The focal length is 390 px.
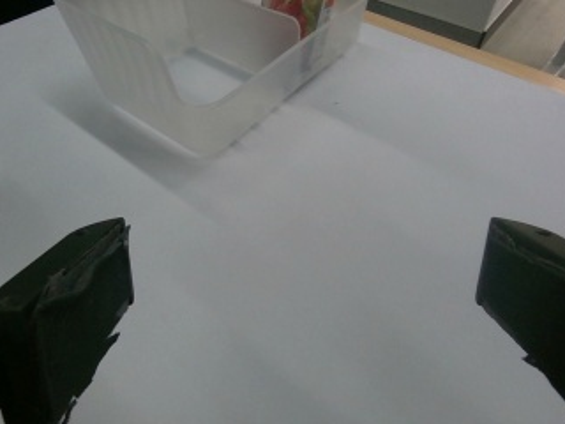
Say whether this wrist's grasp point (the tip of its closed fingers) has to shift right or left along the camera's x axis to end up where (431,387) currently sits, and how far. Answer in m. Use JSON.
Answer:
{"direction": "right", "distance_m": 0.067}

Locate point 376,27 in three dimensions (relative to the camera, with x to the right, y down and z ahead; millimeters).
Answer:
(96, -188, 391)

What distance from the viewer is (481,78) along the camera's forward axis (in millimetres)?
340

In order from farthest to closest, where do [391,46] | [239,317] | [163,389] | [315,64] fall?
1. [391,46]
2. [315,64]
3. [239,317]
4. [163,389]

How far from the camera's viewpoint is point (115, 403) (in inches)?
7.15

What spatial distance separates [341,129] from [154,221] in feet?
0.508

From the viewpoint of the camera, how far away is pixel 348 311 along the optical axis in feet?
0.692

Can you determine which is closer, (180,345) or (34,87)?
(180,345)

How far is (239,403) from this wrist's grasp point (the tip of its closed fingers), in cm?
11.4

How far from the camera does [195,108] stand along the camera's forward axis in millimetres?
232

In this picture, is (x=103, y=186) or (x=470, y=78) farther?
(x=470, y=78)

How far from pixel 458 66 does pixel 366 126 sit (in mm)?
125

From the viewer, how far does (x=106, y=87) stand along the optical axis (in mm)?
286

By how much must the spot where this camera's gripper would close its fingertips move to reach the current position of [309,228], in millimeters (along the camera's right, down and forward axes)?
(12, 4, 131)

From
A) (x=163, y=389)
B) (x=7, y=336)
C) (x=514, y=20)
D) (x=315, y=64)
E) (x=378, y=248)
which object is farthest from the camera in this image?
(x=514, y=20)

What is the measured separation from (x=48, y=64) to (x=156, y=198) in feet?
0.686

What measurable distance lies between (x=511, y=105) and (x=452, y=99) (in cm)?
4.6

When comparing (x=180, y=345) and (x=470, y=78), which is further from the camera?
(x=470, y=78)

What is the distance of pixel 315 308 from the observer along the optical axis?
0.212 m

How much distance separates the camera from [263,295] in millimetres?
216

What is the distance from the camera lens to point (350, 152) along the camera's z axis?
0.928ft

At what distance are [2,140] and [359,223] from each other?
275mm

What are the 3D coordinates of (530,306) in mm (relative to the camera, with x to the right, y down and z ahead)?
(49, 19, 77)

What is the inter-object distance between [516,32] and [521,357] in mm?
1834

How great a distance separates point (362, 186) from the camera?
0.866 feet

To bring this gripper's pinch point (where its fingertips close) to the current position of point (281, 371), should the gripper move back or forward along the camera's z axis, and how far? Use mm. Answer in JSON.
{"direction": "forward", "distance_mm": 79}

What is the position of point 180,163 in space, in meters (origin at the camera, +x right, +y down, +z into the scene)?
(-0.073, -0.035, 0.275)
